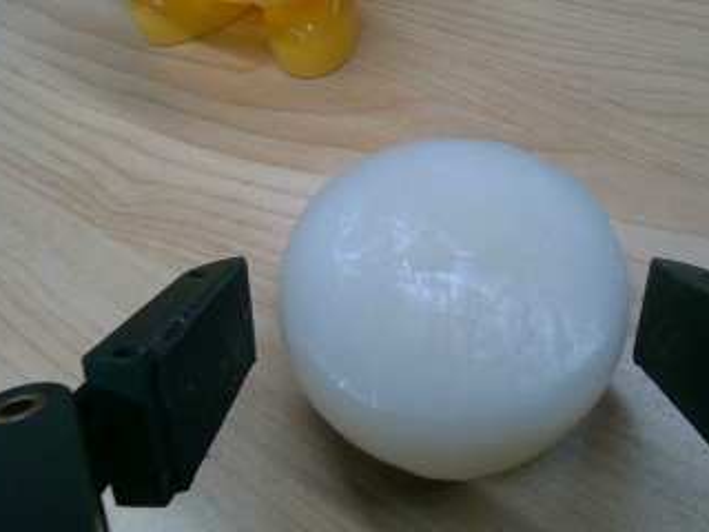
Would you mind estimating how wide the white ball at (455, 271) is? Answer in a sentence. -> I'd estimate 6.2 cm.
